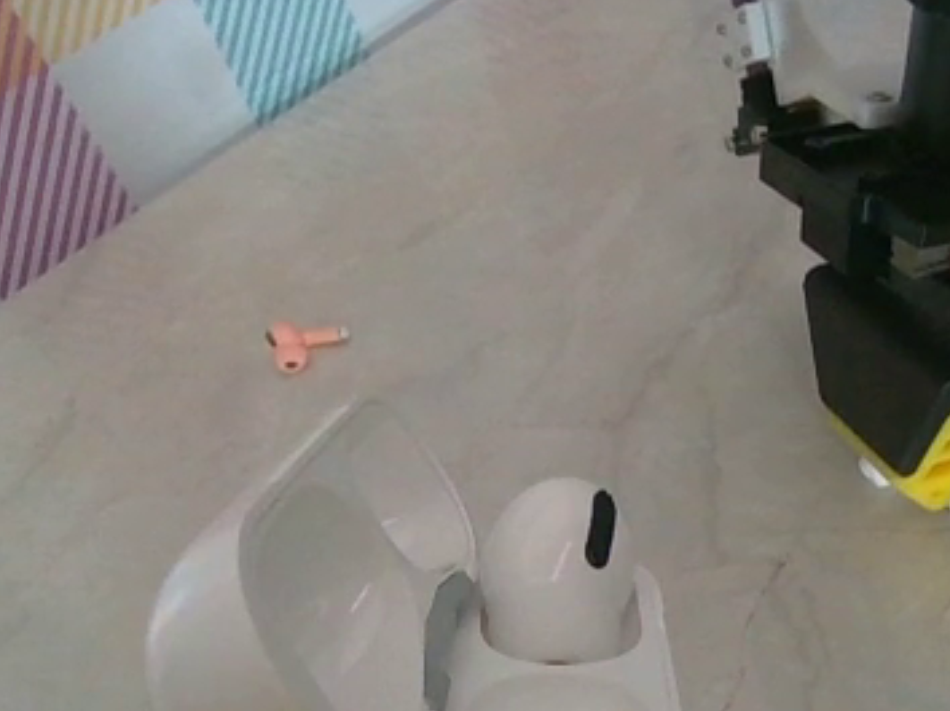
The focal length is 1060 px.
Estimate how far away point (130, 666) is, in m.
0.335
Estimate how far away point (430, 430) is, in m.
0.376
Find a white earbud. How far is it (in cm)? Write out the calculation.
Pixel: (562, 551)
Opposite edges: (481, 571), (634, 571)
Size in pixels = 634 - 481 = 153 px
Physical size ≈ 1.5 cm
Depth = focal length × physical size / size in pixels = 1060 × 1.5 / 153 = 10.4 cm
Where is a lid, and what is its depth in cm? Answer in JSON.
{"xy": [304, 623], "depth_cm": 7.1}
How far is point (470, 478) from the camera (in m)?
0.352
